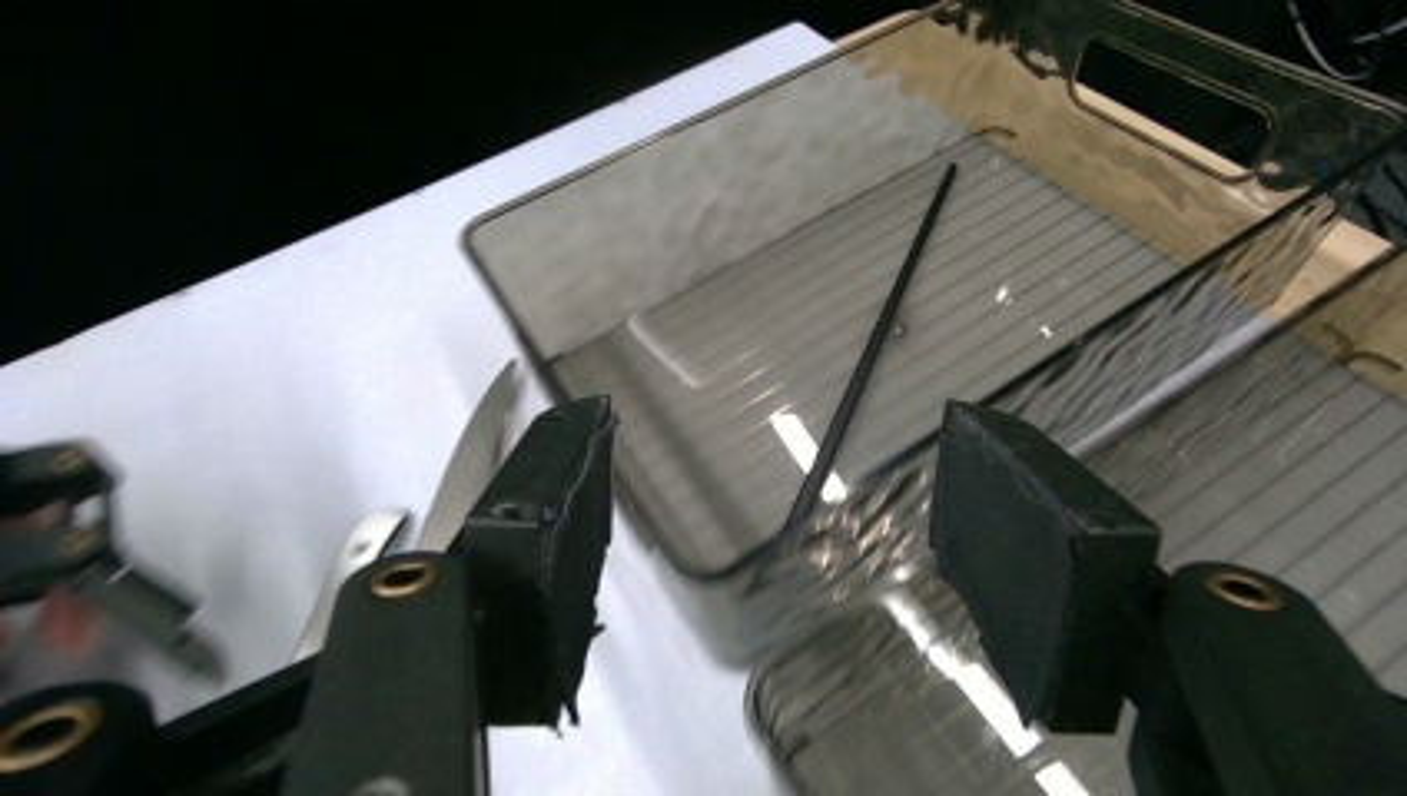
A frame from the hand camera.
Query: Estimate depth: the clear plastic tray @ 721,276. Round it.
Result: 12 in.
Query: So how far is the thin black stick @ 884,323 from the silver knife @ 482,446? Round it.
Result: Estimated: 6 in.
